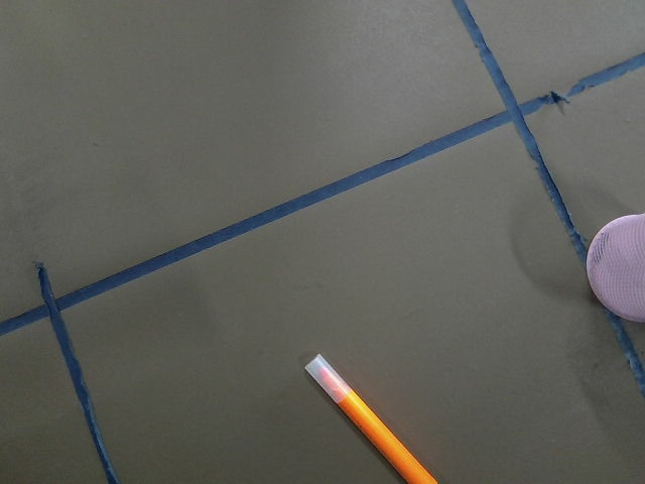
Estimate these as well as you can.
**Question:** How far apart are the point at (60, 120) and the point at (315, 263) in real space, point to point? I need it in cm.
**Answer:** 24.3 centimeters

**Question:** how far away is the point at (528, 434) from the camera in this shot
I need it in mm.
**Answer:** 352 millimeters

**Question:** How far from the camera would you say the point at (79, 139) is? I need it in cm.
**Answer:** 38.6 centimeters

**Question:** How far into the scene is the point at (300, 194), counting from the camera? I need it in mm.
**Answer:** 377 millimeters

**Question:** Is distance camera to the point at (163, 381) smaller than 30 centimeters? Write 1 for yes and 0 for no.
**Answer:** 0

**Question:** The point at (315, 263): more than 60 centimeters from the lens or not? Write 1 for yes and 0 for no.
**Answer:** 0

